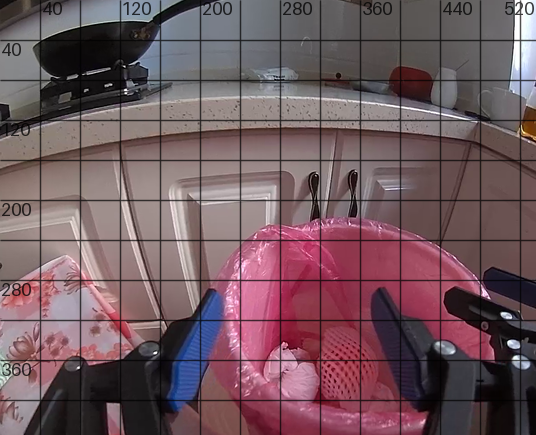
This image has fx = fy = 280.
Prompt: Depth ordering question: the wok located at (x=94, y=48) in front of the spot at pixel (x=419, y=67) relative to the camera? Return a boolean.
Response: True

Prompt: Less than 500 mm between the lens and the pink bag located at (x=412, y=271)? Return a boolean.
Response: True

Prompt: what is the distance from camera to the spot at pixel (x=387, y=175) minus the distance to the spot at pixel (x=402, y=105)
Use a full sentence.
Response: Compared with the spot at pixel (x=402, y=105), the spot at pixel (x=387, y=175) is farther from the lens by 73 mm.

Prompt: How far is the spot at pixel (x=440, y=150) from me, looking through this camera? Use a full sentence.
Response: From the viewpoint of this photo, the spot at pixel (x=440, y=150) is 412 mm away.

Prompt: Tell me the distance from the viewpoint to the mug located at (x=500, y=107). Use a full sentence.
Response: The z-distance from the camera to the mug located at (x=500, y=107) is 414 mm.

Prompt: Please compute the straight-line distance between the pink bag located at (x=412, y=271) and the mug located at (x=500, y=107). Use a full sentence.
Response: The pink bag located at (x=412, y=271) and the mug located at (x=500, y=107) are 474 mm apart.

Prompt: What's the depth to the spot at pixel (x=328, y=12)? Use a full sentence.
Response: The spot at pixel (x=328, y=12) has a depth from the camera of 734 mm.

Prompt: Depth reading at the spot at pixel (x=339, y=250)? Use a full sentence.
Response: The camera sees the spot at pixel (x=339, y=250) at a depth of 304 mm.

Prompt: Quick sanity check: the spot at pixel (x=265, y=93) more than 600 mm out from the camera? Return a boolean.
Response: False

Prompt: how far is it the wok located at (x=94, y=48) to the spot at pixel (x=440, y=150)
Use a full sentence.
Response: The straight-line distance between the wok located at (x=94, y=48) and the spot at pixel (x=440, y=150) is 660 mm.

